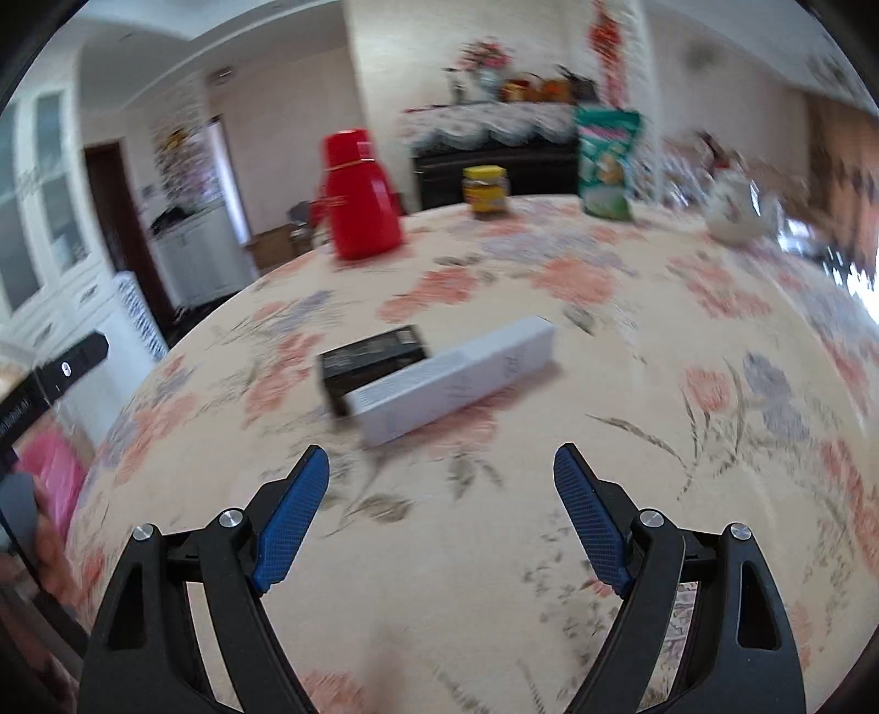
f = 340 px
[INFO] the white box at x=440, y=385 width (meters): 0.041
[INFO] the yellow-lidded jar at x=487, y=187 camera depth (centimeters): 62.4
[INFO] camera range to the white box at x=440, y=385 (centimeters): 22.4
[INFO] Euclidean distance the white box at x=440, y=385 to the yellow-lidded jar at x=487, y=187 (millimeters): 556
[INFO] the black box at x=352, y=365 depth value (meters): 0.241
